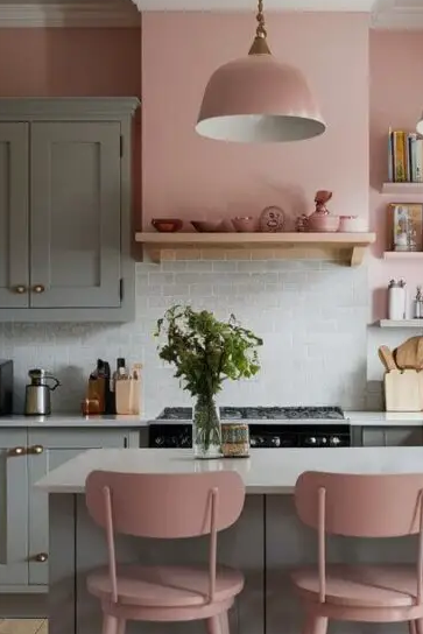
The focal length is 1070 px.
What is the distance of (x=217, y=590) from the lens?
262cm

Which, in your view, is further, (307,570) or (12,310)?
(12,310)

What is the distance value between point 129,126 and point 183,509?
3.09 m

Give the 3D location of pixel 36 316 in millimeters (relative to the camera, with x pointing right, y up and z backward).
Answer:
(-861, 1, -5316)

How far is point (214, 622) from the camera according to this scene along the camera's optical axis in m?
2.62

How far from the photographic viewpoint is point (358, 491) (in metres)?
2.51

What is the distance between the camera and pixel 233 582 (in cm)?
268

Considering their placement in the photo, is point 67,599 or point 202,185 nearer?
point 67,599

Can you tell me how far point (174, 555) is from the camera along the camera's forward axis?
2.96 meters

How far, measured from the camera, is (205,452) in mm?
3352

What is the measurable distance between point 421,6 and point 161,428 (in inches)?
100.0

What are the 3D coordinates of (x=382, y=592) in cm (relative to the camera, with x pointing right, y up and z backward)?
(42, -68, -257)

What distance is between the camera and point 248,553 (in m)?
2.96

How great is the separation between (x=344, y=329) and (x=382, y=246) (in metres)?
0.49

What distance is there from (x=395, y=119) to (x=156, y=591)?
143 inches

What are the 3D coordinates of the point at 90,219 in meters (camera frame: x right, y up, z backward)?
(-0.59, 0.47, -5.28)

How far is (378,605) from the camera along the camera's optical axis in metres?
2.51

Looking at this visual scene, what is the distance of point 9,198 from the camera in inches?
209

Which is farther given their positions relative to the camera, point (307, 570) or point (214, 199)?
point (214, 199)

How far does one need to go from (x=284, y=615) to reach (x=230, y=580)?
36cm

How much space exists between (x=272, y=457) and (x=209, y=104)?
1.11 metres
